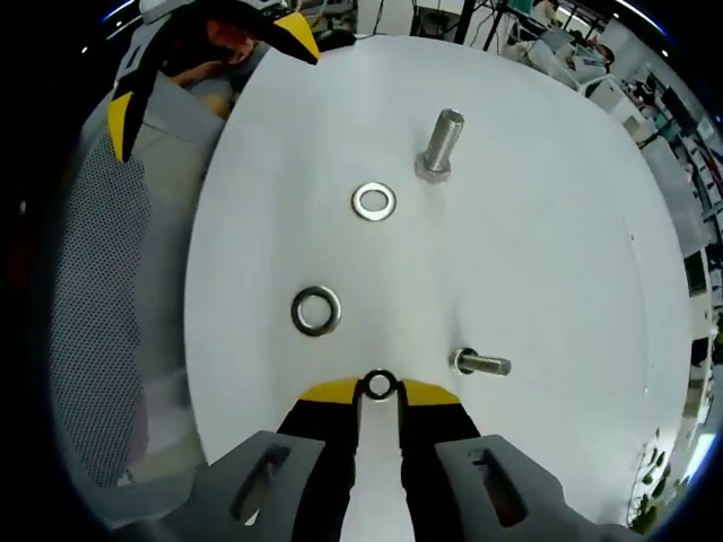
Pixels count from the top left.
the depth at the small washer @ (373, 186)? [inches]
Looks like 7.4 inches.
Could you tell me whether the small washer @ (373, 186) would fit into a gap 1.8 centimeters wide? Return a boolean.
false
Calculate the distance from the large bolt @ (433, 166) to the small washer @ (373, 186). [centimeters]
It's about 5.4 centimeters.
